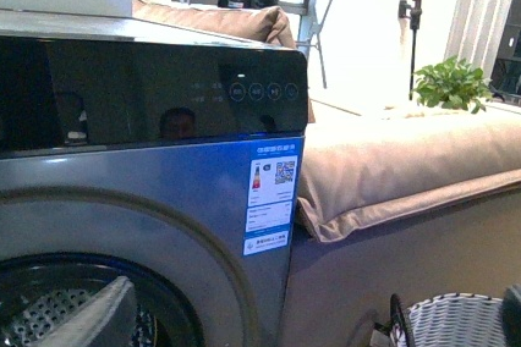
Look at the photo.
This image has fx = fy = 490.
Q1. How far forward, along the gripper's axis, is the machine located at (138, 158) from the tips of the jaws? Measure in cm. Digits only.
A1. 30.3

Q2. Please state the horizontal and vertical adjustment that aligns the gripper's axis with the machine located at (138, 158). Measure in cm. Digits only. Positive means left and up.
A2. (+12.0, -10.5)

